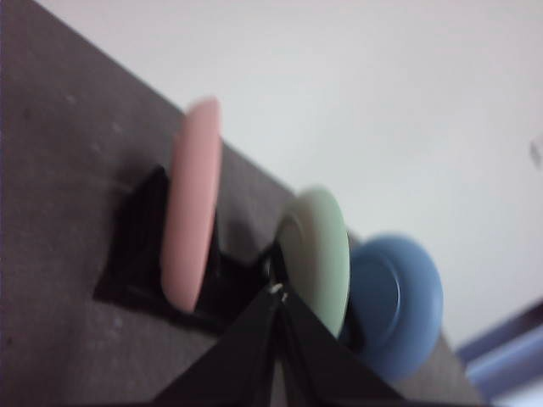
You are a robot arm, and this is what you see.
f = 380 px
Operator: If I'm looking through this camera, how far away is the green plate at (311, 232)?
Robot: Roughly 38.2 cm.
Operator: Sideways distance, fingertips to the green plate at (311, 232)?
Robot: Right: 3.3 cm.
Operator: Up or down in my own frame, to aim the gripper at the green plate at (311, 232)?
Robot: Down.
